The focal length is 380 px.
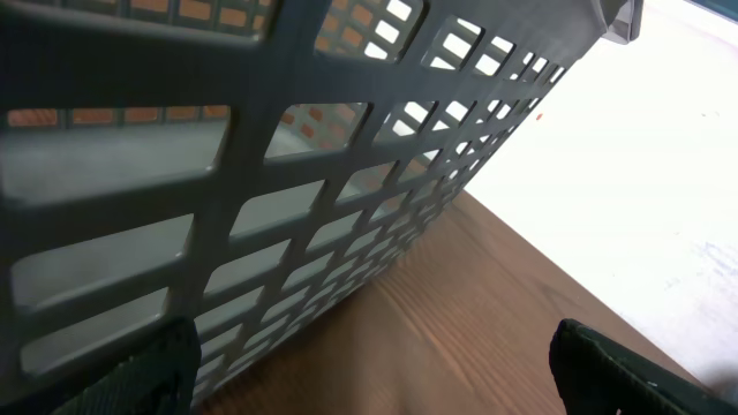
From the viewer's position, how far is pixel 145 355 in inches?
3.02

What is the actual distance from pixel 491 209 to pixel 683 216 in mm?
259

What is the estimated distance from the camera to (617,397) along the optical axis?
7.3cm

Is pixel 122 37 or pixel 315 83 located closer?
pixel 122 37

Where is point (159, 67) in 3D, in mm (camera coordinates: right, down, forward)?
(-29, -19, 51)

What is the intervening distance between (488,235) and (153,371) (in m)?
0.535

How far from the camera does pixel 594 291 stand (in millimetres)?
582

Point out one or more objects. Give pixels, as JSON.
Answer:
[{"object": "basket wall", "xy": [288, 208]}]

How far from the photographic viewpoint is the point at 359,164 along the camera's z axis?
12.1 centimetres

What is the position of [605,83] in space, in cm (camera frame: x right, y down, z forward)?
(32.4, -17.2, 51.2)

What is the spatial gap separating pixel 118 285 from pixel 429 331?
1.033 feet

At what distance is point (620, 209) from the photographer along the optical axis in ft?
1.763

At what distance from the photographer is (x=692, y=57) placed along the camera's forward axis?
0.457 m

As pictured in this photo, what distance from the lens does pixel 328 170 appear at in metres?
0.107

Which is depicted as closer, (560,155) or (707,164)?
(707,164)

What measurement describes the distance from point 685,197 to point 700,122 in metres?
0.097

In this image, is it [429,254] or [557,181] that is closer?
[429,254]

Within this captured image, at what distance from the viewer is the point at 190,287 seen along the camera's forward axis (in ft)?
0.312
